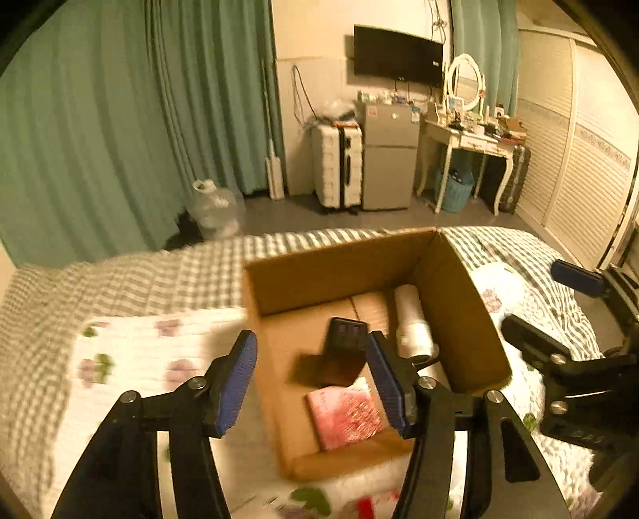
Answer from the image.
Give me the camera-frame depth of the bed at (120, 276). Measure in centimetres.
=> Maybe 34.0 cm.
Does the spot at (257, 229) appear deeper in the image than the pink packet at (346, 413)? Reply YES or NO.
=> YES.
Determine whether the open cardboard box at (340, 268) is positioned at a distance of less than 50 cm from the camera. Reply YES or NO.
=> YES.
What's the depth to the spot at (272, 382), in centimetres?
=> The camera is 21.4 cm from the spot at (272, 382).
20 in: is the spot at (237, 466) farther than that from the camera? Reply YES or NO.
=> NO.
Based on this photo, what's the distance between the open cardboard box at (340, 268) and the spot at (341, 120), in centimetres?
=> Roughly 136.5 cm.
